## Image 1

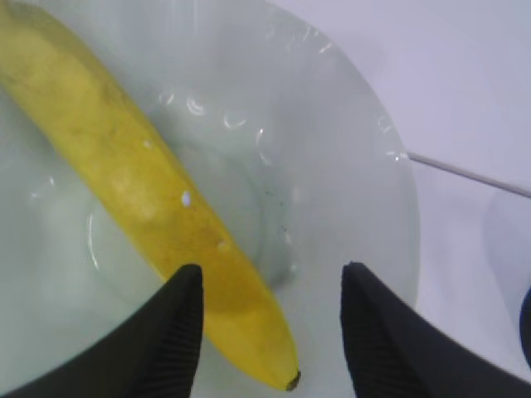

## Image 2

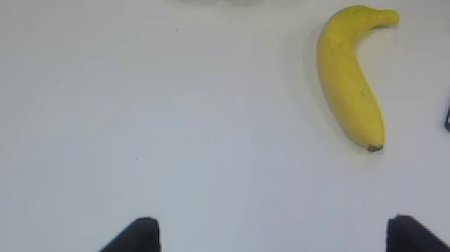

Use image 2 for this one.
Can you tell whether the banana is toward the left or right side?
right
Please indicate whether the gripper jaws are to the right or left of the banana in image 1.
right
